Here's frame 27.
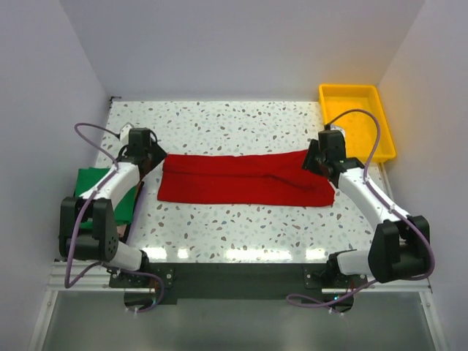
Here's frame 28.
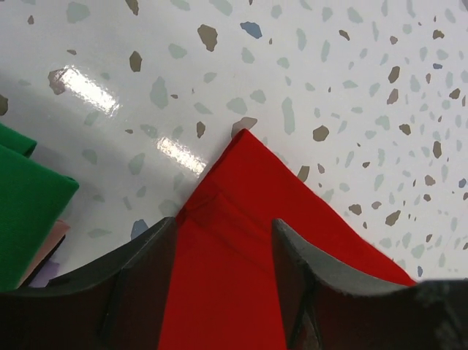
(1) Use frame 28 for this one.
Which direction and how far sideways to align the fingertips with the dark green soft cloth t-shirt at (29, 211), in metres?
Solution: 0.082 left
